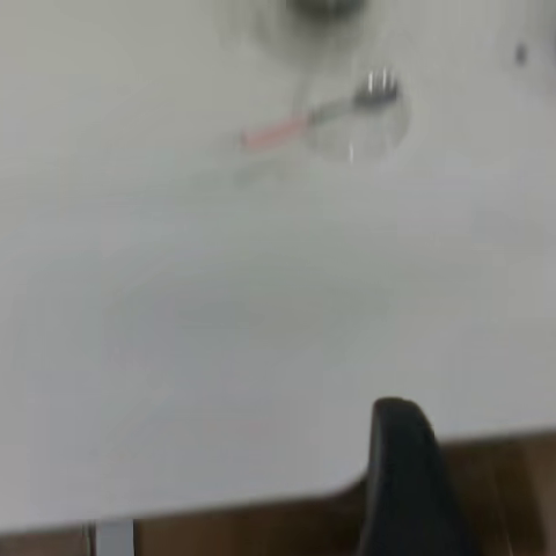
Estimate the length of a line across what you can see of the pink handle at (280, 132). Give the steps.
Physical span ≈ 5.4 cm
Edge pixels: (242, 144), (307, 124)
Span in pixels = √((307 - 242)² + (144 - 124)²) = 68 px
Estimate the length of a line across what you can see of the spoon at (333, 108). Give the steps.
Physical span ≈ 13.3 cm
Edge pixels: (249, 150), (396, 79)
Span in pixels = √((396 - 249)² + (150 - 79)²) = 163 px
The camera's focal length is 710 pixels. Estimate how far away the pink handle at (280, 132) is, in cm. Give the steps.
Depth = focal length × physical span / span in pixels = 710 × 5.4 / 68 = 56.4 cm
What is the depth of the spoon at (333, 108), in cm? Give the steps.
Depth = focal length × physical span / span in pixels = 710 × 13.3 / 163 = 57.9 cm
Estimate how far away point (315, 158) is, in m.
0.542
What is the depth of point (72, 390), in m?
0.471
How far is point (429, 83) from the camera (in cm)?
56.8
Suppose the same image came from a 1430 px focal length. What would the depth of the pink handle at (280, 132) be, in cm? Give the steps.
Depth = focal length × physical span / span in pixels = 1430 × 5.4 / 68 = 113.6 cm
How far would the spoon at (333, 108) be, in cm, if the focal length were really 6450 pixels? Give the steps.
Depth = focal length × physical span / span in pixels = 6450 × 13.3 / 163 = 526.3 cm
